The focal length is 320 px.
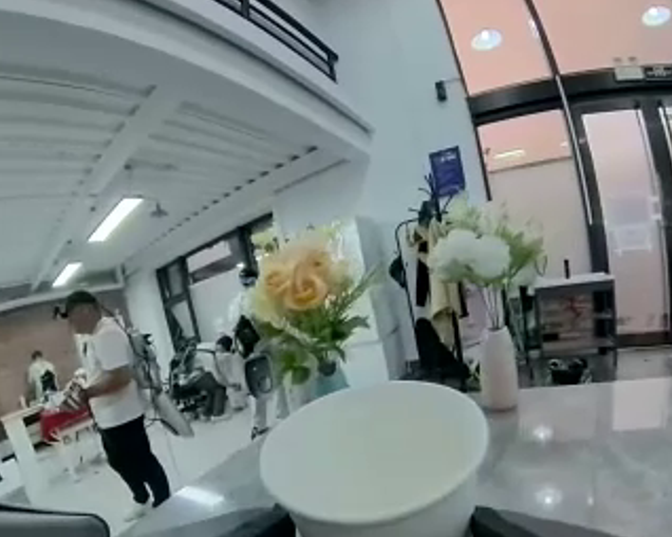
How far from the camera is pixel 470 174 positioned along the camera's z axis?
2.919 m

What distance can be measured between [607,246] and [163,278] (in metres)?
6.191

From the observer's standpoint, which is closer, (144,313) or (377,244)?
(377,244)

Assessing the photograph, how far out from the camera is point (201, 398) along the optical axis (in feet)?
13.951

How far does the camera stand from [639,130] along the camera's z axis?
2.273 meters

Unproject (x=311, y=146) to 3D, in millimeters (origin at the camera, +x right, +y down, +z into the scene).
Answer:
(-283, -1360, 3647)

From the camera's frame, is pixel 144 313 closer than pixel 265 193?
No

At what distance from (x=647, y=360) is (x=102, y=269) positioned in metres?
7.619

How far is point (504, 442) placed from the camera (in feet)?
1.038

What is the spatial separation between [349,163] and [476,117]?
1399 millimetres

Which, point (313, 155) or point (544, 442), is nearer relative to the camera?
point (544, 442)

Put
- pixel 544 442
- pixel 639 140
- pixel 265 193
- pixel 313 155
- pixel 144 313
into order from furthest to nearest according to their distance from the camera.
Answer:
pixel 144 313, pixel 265 193, pixel 313 155, pixel 639 140, pixel 544 442

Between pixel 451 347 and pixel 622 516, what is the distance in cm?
268.9

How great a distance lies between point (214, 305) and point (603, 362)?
17.149 ft

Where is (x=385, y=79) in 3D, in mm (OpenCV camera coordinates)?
(475, -2057, 3354)

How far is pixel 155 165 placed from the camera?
3064 mm

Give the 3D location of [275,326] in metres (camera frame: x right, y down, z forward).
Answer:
(-0.070, 0.065, 0.362)

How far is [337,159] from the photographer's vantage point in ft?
11.797

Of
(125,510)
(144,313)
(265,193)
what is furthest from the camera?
(144,313)

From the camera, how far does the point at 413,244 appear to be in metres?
3.071

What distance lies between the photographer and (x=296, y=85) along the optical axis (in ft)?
8.102

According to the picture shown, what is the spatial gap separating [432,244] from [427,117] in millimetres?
1622

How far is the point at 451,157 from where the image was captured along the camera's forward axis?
2970 mm
